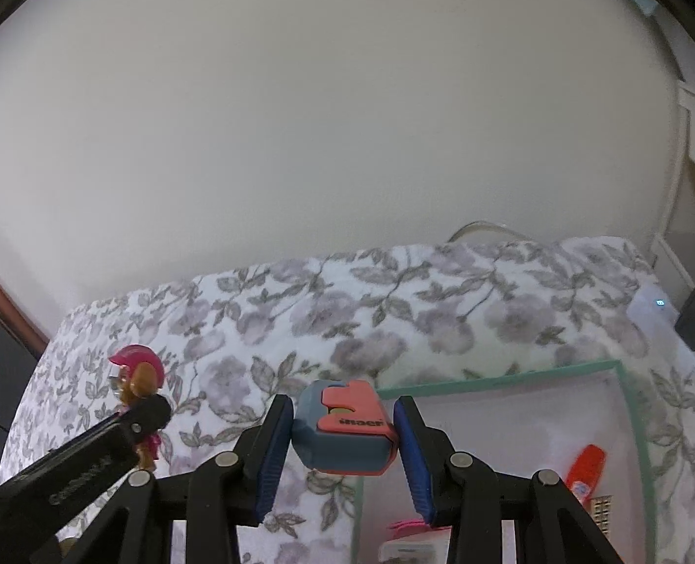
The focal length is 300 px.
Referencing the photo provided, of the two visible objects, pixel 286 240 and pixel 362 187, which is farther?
pixel 286 240

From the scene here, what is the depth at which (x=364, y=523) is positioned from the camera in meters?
0.17

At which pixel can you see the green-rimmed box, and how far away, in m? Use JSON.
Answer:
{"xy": [497, 382], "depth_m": 0.202}

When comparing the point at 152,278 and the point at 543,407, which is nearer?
the point at 543,407

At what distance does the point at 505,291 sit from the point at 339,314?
184 mm

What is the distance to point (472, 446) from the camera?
0.626 feet

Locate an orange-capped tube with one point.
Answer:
(585, 468)

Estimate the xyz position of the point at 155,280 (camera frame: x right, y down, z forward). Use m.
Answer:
(-0.393, -0.016, 0.532)

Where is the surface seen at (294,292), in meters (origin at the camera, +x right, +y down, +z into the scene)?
(-0.066, 0.012, 0.372)

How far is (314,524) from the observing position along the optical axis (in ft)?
0.57

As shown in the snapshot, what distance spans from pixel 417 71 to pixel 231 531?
15.38 inches

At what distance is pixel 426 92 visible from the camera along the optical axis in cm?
29.0

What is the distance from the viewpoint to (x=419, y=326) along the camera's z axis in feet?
0.95

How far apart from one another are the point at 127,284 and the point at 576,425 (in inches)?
31.33

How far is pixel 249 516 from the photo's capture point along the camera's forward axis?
0.185 feet

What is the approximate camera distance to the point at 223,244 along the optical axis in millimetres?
460

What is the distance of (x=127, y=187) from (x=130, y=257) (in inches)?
6.46

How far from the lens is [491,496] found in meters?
0.06
